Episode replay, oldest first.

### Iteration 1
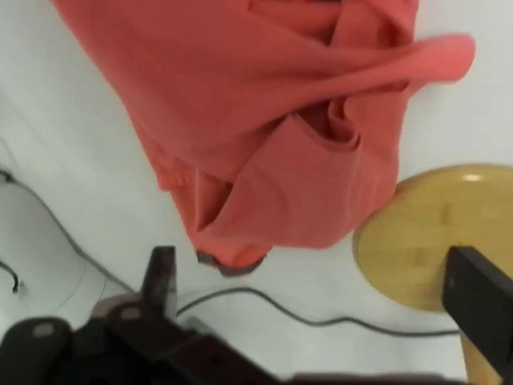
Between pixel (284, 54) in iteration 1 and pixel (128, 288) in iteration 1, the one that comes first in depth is pixel (284, 54) in iteration 1.
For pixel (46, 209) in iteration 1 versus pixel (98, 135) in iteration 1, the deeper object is pixel (46, 209) in iteration 1.

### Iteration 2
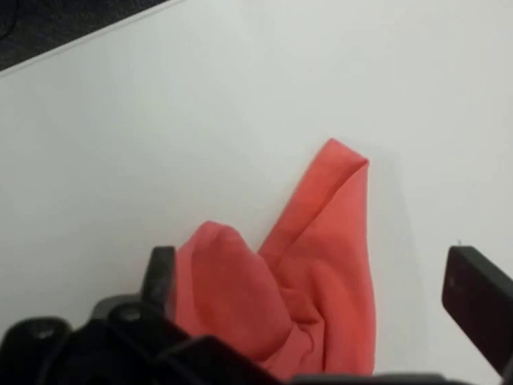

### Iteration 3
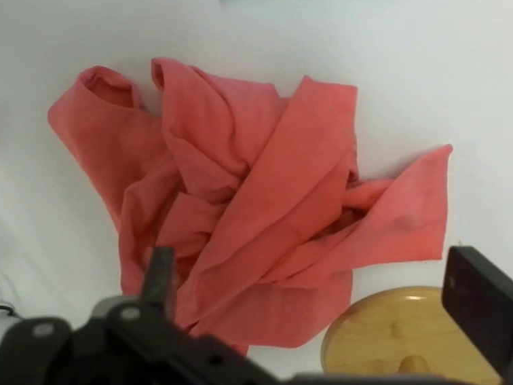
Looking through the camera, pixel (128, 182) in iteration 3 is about 368 millimeters away.
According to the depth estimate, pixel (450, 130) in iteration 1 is 359 millimeters from the camera.
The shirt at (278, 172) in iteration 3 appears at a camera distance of 330 millimeters.
